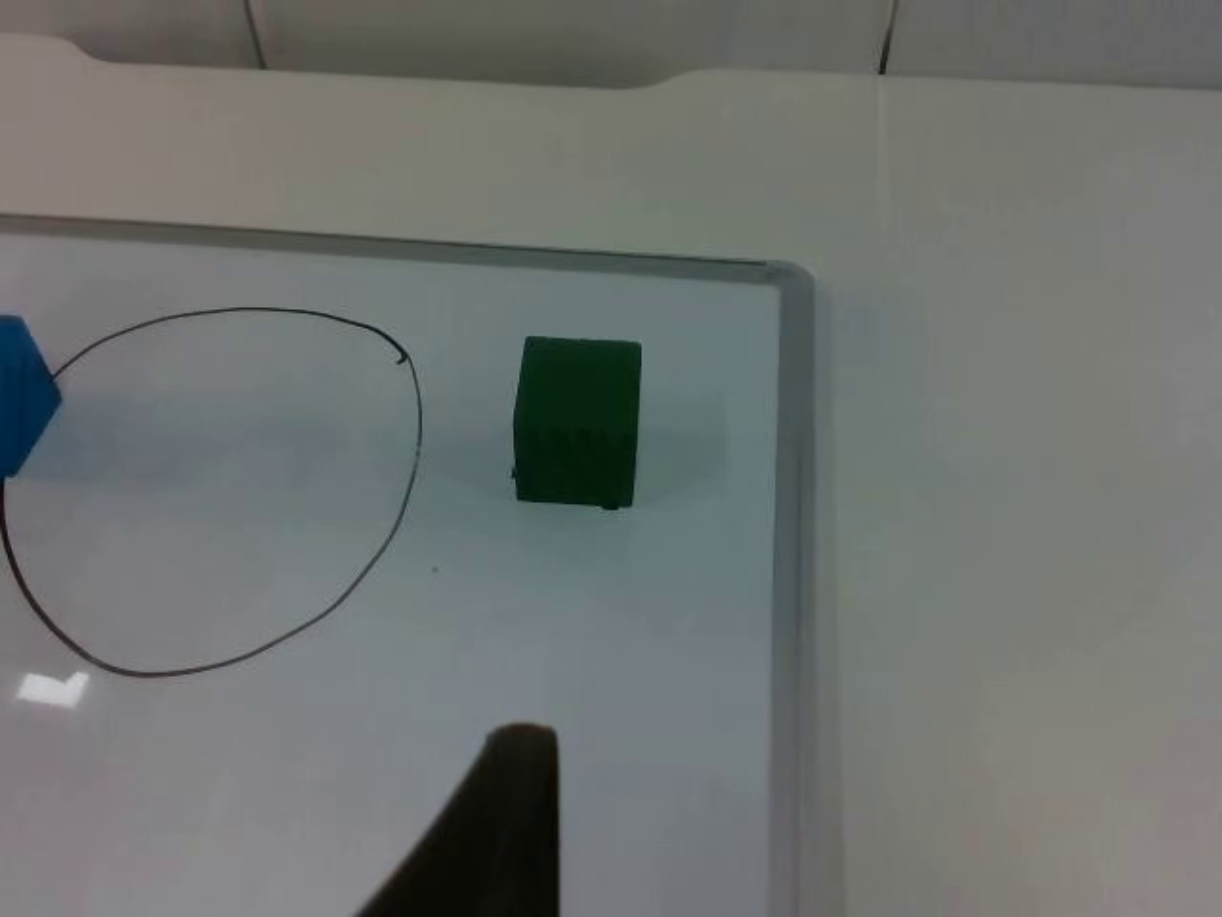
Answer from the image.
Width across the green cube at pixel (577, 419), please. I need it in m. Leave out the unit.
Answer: 0.049
